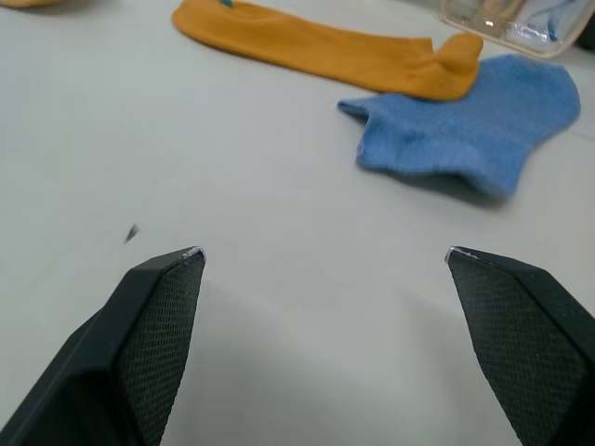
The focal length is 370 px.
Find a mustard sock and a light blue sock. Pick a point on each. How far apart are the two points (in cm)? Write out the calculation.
Mustard sock: at (373, 62), depth: about 24.7 cm
Light blue sock: at (480, 137), depth: about 19.8 cm
Gap across the image: about 7.9 cm
Depth gap = 24.7 - 19.8 = 4.9 cm
Total distance = sqrt(gap across the image^2 + depth gap^2) = sqrt(7.9^2 + 4.9^2) = 9.3 cm
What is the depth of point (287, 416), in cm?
9.7
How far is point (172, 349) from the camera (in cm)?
7.7
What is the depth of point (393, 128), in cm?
19.2
